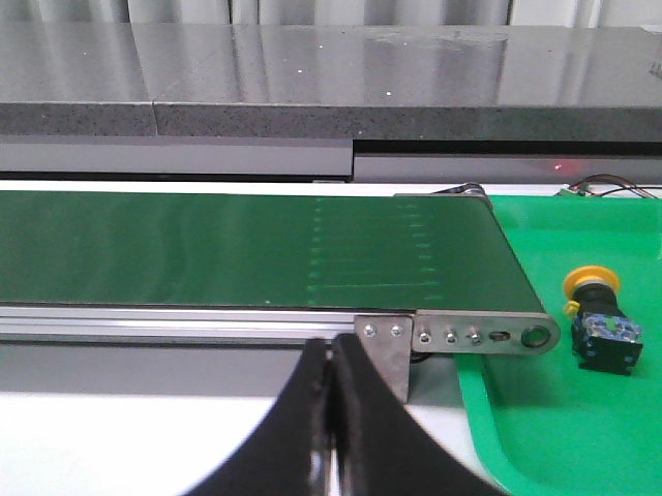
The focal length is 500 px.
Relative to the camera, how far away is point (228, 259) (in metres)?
0.337

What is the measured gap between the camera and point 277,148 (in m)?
0.600

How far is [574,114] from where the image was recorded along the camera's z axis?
1.800ft

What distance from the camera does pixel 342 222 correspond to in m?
0.380

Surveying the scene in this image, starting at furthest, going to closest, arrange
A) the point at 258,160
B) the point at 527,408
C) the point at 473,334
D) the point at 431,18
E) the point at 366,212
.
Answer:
1. the point at 431,18
2. the point at 258,160
3. the point at 366,212
4. the point at 527,408
5. the point at 473,334

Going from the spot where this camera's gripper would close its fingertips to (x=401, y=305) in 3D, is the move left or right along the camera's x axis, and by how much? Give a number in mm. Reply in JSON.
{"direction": "right", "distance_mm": 38}

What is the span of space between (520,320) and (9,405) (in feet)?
1.044

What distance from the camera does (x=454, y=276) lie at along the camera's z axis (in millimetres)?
318

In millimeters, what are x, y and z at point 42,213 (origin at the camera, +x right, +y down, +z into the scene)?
(-226, -18, 396)

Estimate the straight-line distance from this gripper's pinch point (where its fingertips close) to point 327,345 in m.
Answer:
0.007

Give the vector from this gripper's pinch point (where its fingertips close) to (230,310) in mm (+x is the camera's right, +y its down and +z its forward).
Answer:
(-62, 11, 178)

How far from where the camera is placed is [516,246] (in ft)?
1.573

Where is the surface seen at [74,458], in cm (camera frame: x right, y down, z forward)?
(-14.8, 12.6, 29.0)

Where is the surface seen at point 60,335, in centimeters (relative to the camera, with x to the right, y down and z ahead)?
(-16.5, 5.9, 30.7)

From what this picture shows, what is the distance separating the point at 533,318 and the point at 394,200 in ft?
0.526

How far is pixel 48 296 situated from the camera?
30.5cm

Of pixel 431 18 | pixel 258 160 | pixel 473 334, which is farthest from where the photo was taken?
pixel 431 18

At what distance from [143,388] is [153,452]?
54 mm

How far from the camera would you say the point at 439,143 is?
59.9 cm

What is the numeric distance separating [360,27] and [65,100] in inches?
26.53

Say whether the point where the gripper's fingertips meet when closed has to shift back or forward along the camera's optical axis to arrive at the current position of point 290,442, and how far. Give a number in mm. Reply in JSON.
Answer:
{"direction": "back", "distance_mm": 44}

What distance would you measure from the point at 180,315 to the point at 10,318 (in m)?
0.105

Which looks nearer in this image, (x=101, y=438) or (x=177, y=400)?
(x=101, y=438)

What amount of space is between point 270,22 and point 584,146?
2.566ft

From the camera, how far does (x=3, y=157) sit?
62.2cm

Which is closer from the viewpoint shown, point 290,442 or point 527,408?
point 290,442

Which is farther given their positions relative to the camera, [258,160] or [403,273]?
[258,160]
